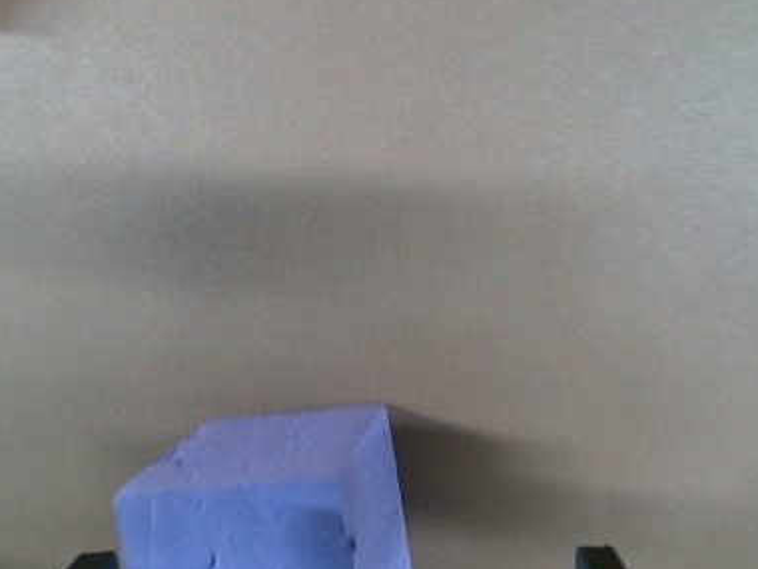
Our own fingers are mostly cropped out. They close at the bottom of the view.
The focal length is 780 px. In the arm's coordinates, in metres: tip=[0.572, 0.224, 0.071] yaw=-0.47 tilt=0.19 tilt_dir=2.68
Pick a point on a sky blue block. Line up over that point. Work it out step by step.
Sky blue block: pixel (266, 554)
Going straight down, the gripper lands at: (410, 444)
Offset right in the image: about -0.025 m
Offset up in the image: about -0.010 m
Image right, in the arm's axes = (cos(yaw), sin(yaw)) = (cos(-0.47), sin(-0.47)) = (0.892, -0.453)
Image up, in the arm's axes = (-sin(yaw), cos(yaw)) = (0.453, 0.892)
Move = offset right * image right + offset up * image up = -0.025 * (0.892, -0.453) + (-0.010) * (0.453, 0.892) = (-0.027, 0.002) m
Goal = tip + move = (0.572, 0.224) + (-0.027, 0.002) = (0.545, 0.226) m
Length of the move = sqrt((-0.027)^2 + 0.002^2) = 0.027 m
Lined up before moving (within 0.02 m)? 0.027 >= 0.02, so no
